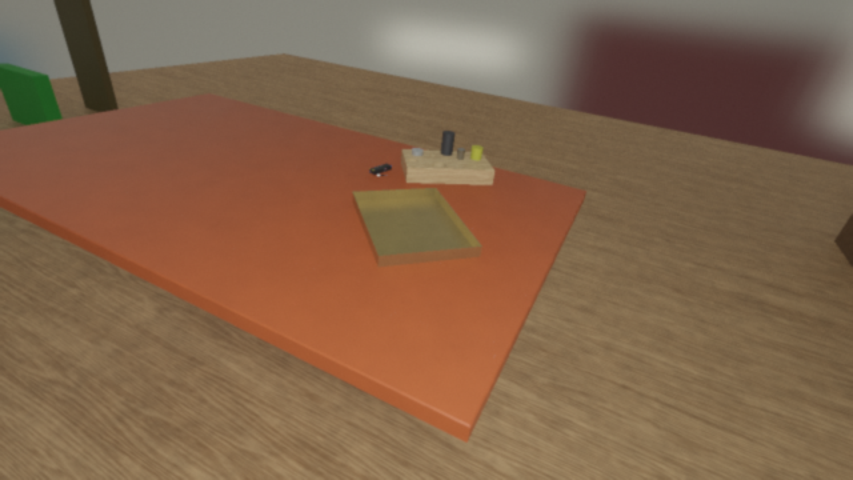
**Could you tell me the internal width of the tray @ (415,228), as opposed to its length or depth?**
18.0 cm

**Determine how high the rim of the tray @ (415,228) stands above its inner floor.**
2.0 cm

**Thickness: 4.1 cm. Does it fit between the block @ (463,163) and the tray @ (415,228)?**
Yes

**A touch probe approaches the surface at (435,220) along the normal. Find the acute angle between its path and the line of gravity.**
0°

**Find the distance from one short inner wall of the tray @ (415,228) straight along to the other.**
24.4 cm

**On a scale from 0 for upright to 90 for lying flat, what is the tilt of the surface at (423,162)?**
88°

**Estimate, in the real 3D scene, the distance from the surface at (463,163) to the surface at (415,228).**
30.4 cm

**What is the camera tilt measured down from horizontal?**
30°

